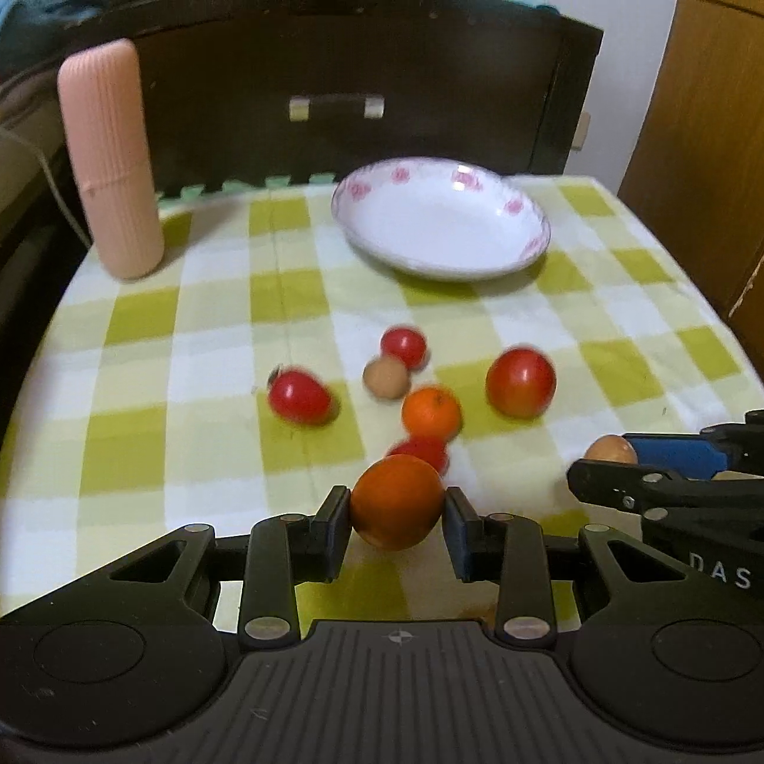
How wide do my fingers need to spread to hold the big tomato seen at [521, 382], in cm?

About 4.2cm.

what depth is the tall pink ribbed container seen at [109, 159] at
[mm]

About 214mm.

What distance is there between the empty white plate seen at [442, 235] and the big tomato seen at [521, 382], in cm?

About 18.0cm.

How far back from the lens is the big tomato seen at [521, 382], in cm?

About 23.9cm.

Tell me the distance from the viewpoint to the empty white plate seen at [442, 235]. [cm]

About 35.9cm.

